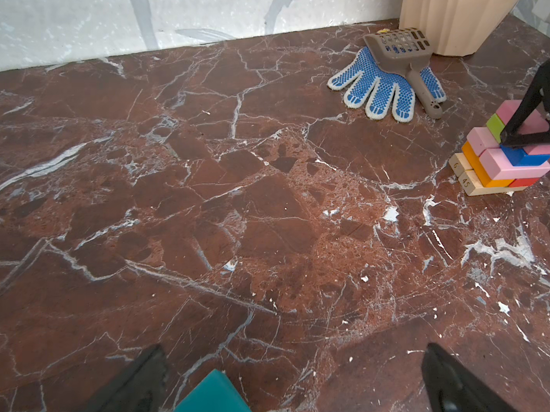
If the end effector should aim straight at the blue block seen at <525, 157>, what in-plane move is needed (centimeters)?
Right: 23.4 cm, up: 1.4 cm
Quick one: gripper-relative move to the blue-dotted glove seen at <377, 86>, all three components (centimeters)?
Right: 13.1 cm, up: 6.5 cm, forward: 36.2 cm
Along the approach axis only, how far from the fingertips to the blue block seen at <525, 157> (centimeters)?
Approximately 19.0 cm
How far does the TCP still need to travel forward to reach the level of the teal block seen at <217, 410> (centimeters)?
Approximately 3.1 cm
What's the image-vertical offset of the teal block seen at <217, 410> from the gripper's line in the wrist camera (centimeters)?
Down: 8.9 cm
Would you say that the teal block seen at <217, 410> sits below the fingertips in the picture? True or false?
True
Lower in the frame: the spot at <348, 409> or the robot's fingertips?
The spot at <348, 409>
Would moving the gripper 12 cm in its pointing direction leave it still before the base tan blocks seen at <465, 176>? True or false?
True
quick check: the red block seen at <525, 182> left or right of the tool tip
Right
